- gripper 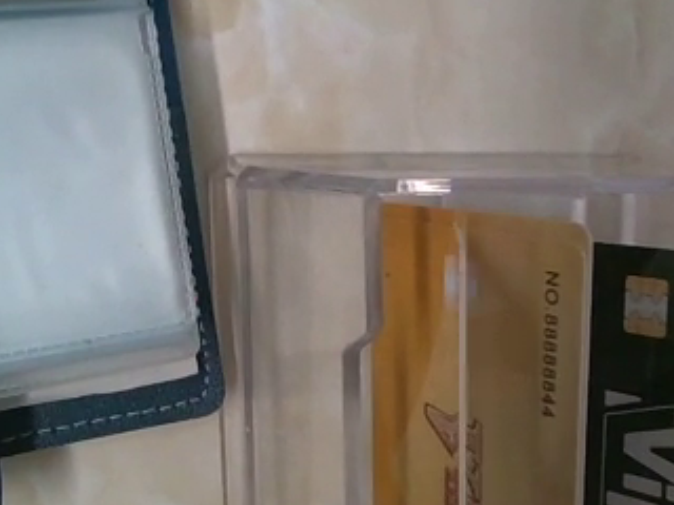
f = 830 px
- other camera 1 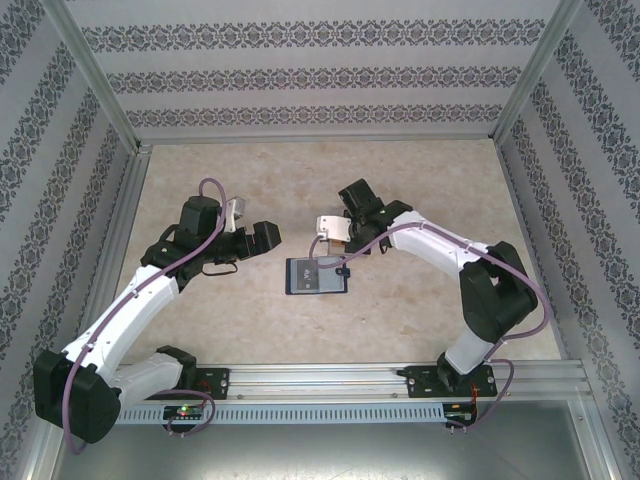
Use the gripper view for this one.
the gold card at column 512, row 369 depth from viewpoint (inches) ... 5
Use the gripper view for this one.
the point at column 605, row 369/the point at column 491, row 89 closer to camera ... point at column 605, row 369
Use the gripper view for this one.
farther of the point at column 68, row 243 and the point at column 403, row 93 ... point at column 403, row 93
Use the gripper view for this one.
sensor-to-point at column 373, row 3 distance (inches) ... 7
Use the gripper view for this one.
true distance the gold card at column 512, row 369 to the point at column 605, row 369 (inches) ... 1
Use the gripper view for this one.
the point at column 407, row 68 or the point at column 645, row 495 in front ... point at column 645, row 495
